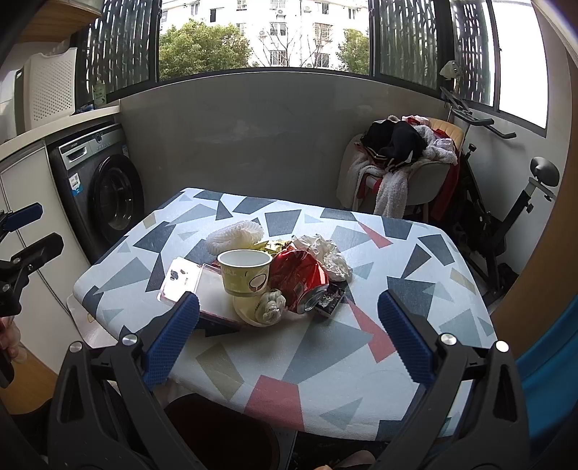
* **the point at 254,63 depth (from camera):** 1.063 metres
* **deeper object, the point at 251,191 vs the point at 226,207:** The point at 251,191
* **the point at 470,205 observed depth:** 1.000 metres
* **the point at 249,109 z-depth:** 1.090 metres
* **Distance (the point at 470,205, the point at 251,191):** 1.390 metres
